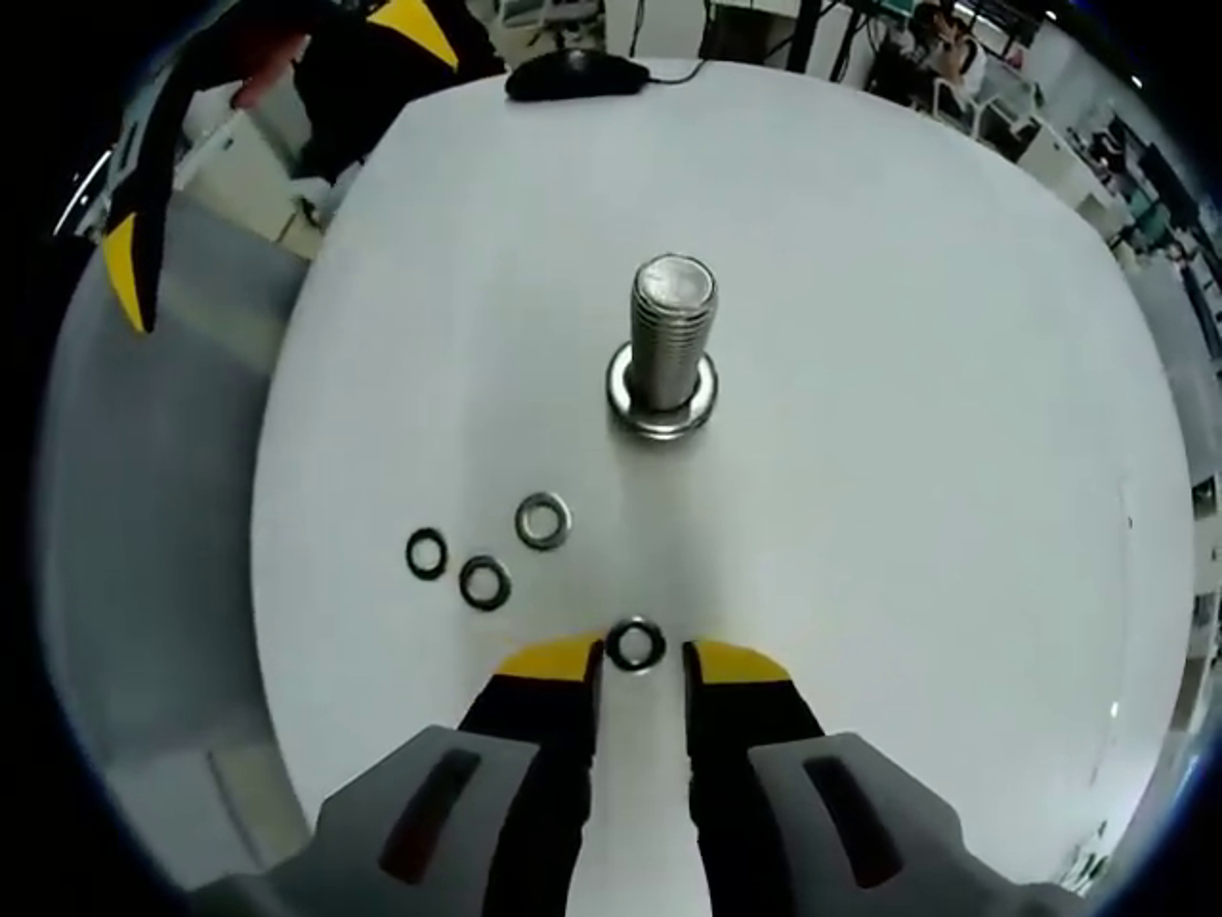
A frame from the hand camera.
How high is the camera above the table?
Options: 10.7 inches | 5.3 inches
5.3 inches
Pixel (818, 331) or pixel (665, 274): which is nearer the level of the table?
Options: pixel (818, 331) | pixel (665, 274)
pixel (818, 331)
